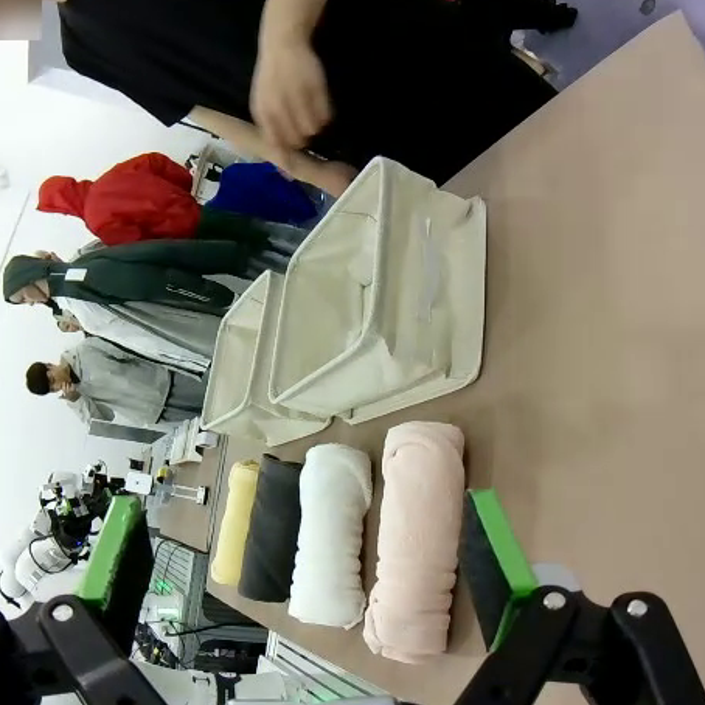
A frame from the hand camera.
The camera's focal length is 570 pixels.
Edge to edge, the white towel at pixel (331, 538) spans 0.073 metres.
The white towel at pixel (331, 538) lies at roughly 0.608 metres from the camera.
